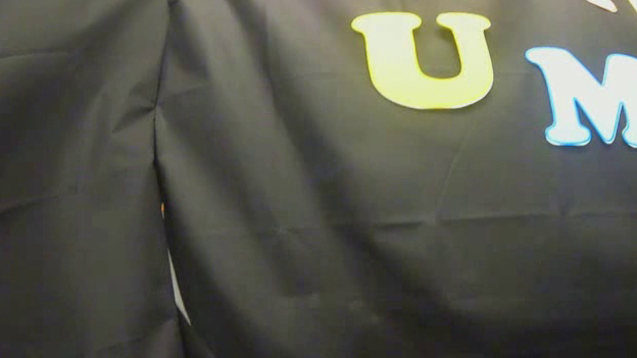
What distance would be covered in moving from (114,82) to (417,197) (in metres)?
0.744

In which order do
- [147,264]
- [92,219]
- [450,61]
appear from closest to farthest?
[92,219], [147,264], [450,61]

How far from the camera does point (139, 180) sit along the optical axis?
0.640 meters

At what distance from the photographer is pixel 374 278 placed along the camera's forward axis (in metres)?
0.668

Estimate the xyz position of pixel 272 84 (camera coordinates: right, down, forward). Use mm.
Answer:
(-106, -253, 718)

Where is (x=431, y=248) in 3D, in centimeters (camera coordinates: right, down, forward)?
(23.8, 16.1, 65.0)

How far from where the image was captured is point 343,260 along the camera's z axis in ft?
2.224

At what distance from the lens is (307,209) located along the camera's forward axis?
689mm

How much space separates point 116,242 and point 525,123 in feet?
2.966

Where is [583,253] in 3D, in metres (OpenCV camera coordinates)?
(0.612, 0.153, 0.560)

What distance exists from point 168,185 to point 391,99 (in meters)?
0.528

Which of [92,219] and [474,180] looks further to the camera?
[474,180]

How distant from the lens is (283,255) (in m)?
0.678

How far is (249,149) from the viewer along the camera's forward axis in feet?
2.284

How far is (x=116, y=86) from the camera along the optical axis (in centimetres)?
61.9

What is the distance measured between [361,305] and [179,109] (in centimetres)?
66.7

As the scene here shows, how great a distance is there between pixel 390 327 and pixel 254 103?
0.651m

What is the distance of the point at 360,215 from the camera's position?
676 mm

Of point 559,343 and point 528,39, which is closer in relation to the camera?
point 559,343

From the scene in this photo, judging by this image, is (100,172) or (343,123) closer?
(100,172)

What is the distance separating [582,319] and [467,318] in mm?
329

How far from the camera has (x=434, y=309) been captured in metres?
0.630

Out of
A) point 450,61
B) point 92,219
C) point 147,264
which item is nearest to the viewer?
point 92,219
